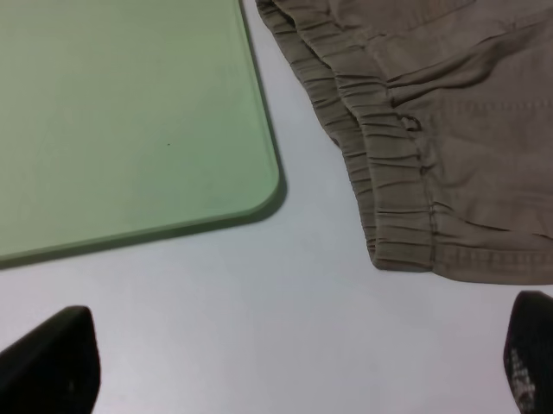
What is the depth value of pixel (472, 97)? Answer in a sentence. Answer: Its depth is about 0.42 m.
Range to pixel (476, 13)? Answer in a sentence. Answer: The depth is 0.47 m.
I'm checking: pixel (314, 128) further than 1 m from the camera? Answer yes or no. Answer: No.
the depth at pixel (440, 246)? Tell me briefly. Answer: About 0.37 m from the camera.
Please estimate how far pixel (440, 246) lies from pixel (314, 128). Tell me briefly. Answer: roughly 0.14 m
What's the depth of pixel (461, 61) in this frame? Tell me briefly. Answer: Looks like 0.43 m.
